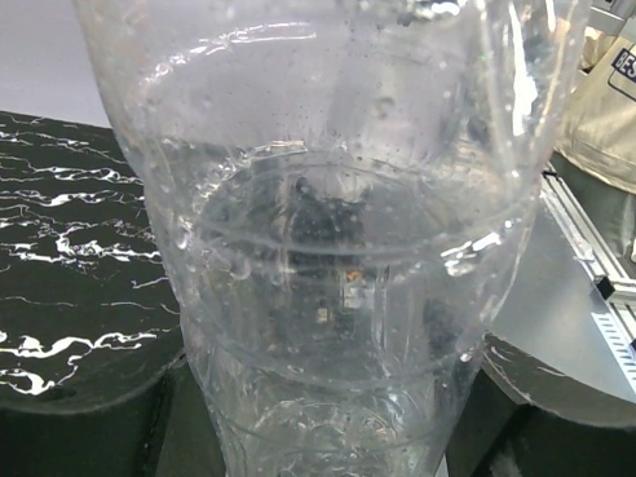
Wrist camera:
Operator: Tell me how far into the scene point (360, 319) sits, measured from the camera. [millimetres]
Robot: 82
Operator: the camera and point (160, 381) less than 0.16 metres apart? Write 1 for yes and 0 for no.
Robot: 1
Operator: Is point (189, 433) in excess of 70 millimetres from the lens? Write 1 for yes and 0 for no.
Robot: 1
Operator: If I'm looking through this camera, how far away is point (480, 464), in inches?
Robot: 3.4
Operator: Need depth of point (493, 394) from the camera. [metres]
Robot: 0.083
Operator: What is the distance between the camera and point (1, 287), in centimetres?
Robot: 53.8
